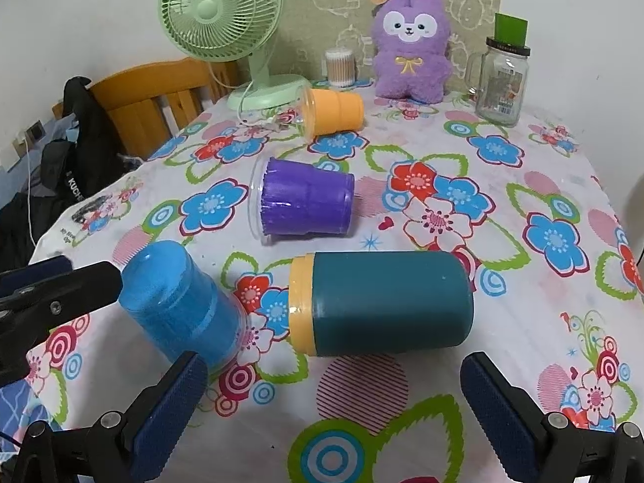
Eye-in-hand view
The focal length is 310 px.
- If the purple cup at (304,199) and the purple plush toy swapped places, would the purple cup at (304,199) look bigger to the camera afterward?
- No
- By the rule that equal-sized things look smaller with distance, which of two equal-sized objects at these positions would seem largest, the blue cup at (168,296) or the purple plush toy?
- The blue cup
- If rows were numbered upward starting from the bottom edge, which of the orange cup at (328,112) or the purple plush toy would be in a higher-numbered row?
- The purple plush toy
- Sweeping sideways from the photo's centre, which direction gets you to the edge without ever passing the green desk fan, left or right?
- Right
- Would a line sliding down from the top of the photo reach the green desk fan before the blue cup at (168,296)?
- Yes
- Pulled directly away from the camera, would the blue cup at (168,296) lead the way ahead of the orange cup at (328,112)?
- No
